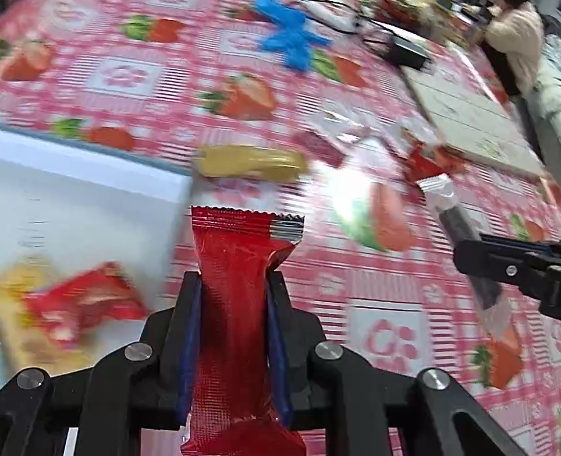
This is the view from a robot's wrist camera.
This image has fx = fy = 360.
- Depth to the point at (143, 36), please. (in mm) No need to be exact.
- The camera is 376 mm from the point at (143, 36).
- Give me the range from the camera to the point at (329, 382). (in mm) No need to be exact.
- Looks like 78 mm.
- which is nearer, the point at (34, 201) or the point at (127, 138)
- The point at (34, 201) sits closer.
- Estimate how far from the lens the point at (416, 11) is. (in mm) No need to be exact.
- The depth is 1181 mm.
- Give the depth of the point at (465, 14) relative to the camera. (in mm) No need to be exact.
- Close to 1248 mm.
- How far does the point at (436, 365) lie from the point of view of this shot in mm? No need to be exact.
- About 248 mm from the camera.
